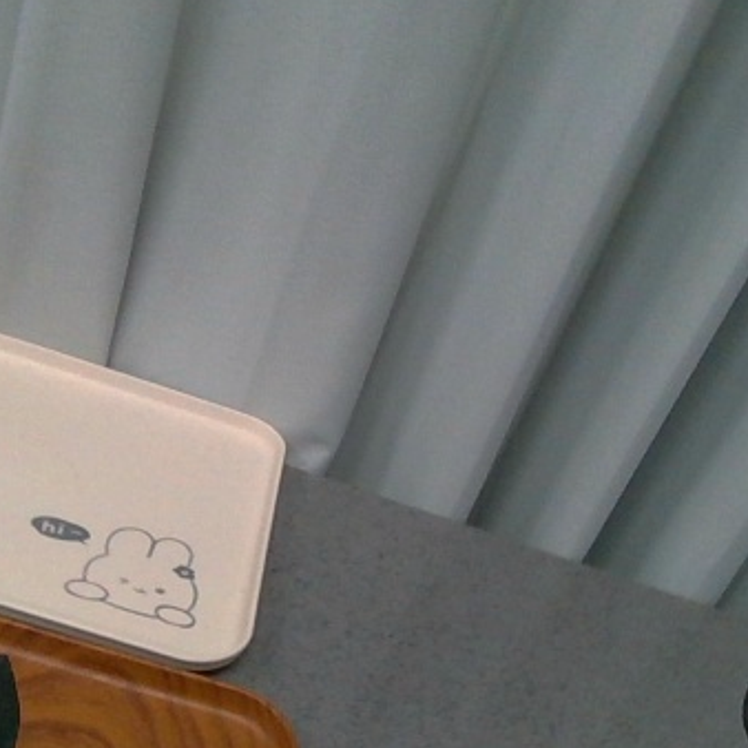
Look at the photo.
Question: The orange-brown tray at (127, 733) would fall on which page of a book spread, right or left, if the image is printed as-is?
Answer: Left.

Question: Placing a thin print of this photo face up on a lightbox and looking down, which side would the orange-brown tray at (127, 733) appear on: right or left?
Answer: Left.

